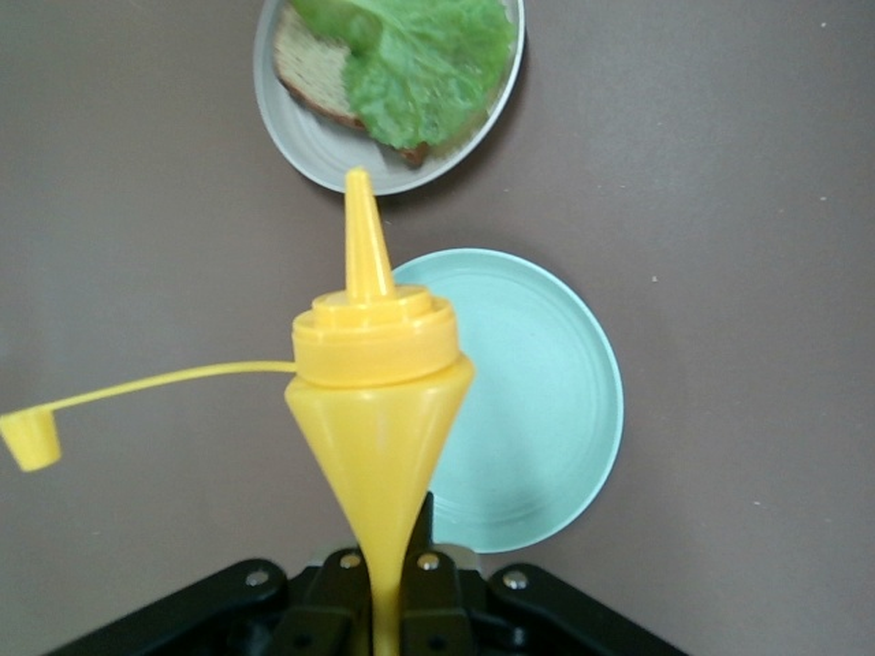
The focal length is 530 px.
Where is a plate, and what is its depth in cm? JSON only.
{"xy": [533, 443], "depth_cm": 34.9}
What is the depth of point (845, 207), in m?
0.297
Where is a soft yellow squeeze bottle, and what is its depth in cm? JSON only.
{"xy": [375, 395], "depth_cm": 11.2}
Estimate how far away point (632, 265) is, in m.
0.333
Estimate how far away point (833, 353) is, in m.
0.301
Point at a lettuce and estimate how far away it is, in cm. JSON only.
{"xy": [427, 60], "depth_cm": 33.2}
